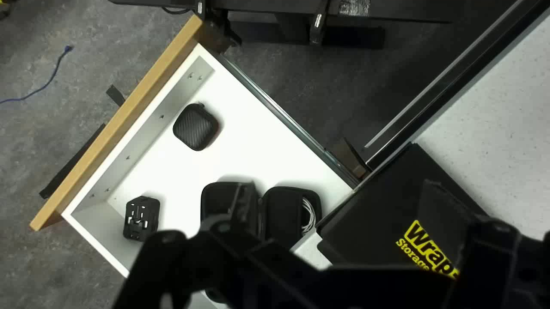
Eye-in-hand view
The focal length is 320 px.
Q: What would you say the width of the boxy black plug adapter at <140, 218> is?
a. 103 mm
b. 65 mm
c. 41 mm
d. 163 mm
A: b
Q: Quick one: is the rounded black textured case at <197, 127> under 200 mm wide?
a. Yes
b. No
A: a
